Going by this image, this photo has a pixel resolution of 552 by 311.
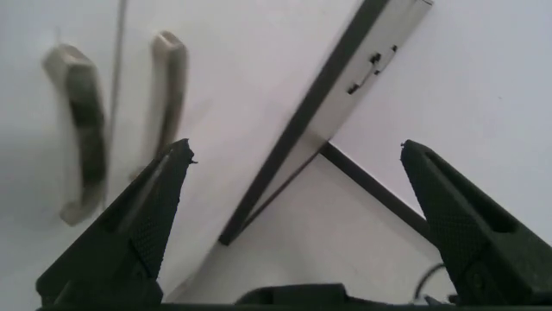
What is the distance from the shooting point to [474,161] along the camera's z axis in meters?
0.94

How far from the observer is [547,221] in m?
0.91

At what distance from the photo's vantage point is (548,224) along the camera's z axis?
91.1 centimetres

